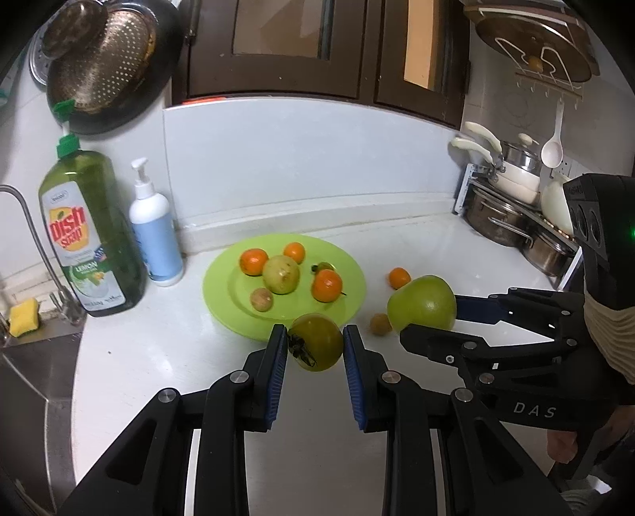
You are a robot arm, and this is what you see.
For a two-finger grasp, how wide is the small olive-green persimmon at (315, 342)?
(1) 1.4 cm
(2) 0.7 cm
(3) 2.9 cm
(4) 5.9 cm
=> 3
